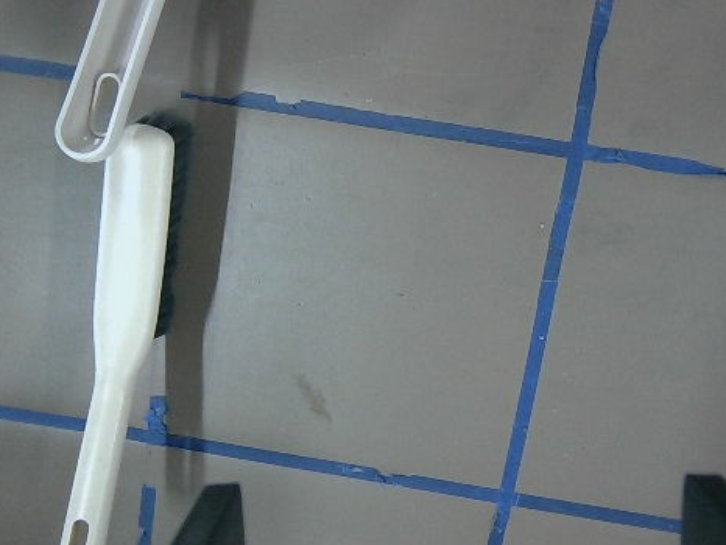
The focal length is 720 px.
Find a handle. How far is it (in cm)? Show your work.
Pixel: (91, 125)
Endpoints: (89, 34), (147, 53)
Apparent size = sqrt((147 - 89)^2 + (53 - 34)^2) = 61 px
Physical size ≈ 3.1 cm
Depth = focal length * physical size / apparent size = 720 * 3.1 / 61 = 36.6 cm
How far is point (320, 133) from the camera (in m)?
0.46
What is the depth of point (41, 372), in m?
0.50
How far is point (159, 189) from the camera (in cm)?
41.3
